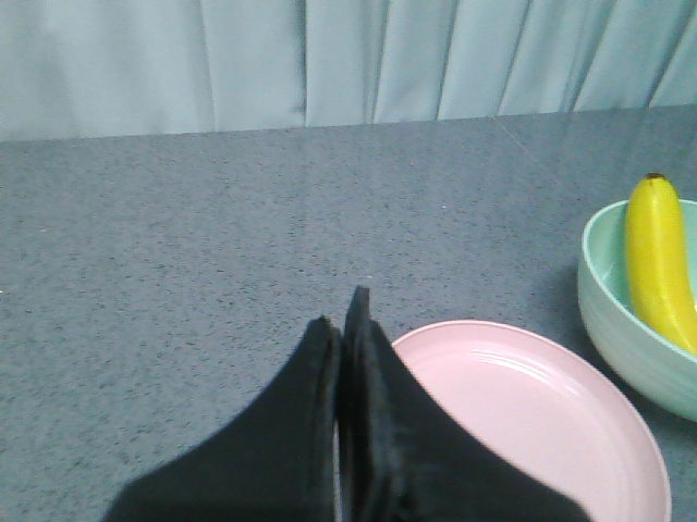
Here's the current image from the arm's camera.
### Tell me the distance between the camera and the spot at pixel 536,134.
74.8 centimeters

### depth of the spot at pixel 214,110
68.1 centimeters

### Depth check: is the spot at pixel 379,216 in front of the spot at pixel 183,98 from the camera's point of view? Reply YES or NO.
YES

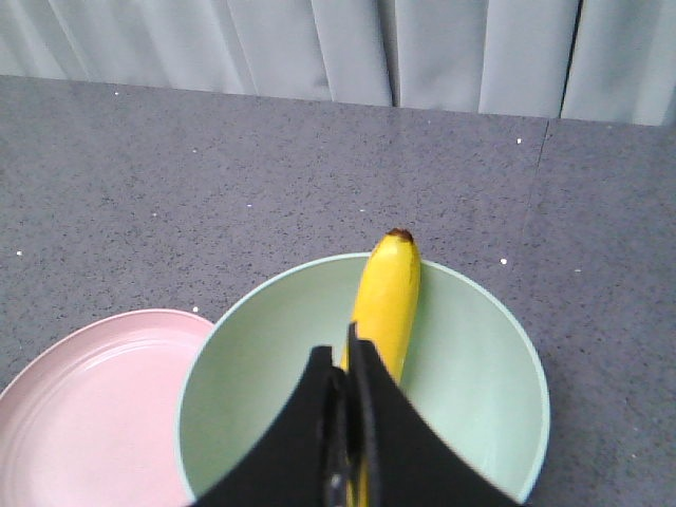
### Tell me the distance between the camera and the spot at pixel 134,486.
35.4 centimeters

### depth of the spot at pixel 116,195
62.0 centimeters

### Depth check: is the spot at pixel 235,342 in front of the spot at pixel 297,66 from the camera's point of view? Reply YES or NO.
YES

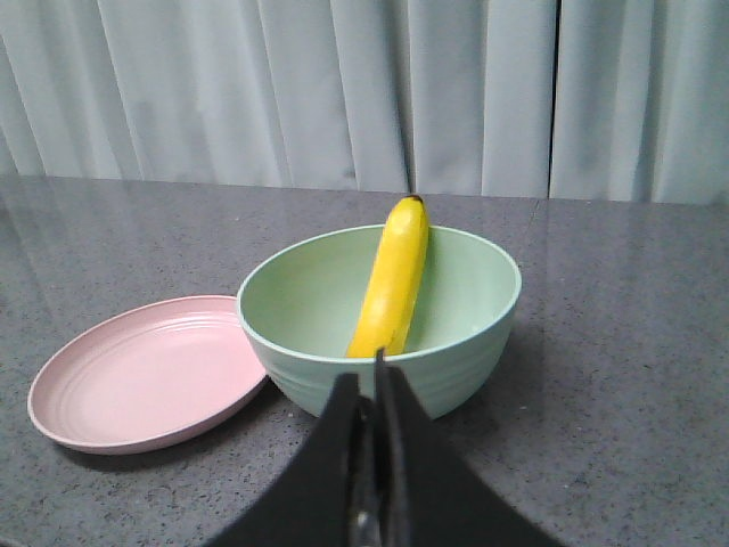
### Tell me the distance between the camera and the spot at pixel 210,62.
88.7 centimeters

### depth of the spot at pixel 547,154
75.2 centimeters

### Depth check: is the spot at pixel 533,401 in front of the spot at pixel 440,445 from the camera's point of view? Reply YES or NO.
NO

